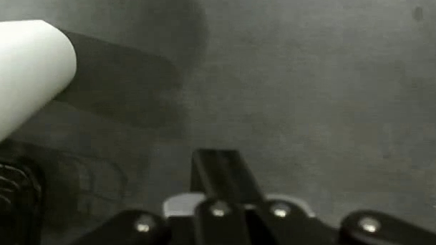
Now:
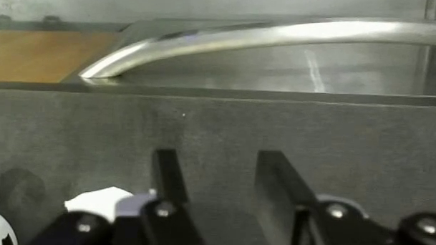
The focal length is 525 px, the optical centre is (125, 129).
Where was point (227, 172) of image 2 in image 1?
[152, 14]
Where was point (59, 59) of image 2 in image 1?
out of view
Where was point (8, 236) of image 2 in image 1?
out of view
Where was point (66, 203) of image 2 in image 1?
out of view
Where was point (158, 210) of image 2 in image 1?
on the gripper
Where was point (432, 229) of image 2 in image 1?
on the gripper
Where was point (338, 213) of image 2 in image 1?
on the gripper
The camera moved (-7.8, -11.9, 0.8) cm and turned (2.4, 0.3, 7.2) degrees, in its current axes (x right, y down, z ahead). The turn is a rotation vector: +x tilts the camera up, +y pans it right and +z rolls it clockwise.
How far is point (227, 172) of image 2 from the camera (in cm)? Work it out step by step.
Same point in image 1: (152, 14)
Lens distortion: small
Without the rotation = (152, 14) rotated by (-2.4, -0.3, -7.2) degrees = (136, 35)
Shift in y = 35 - 172 = -137 px
Pixels from centre = 35 - 129 = -94 px
Depth = (focal length * move down - pixels from centre * move ahead) / shift = (525 * (-11.9) - (-94) * 0.8) / (-137) = (-6247.5 - (-75.2)) / (-137) = -6172.3 / (-137) = 45.1 cm
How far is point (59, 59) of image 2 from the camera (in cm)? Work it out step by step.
Same point in image 1: out of view, so can't triangulate
Depth by eye: about 78.7 cm
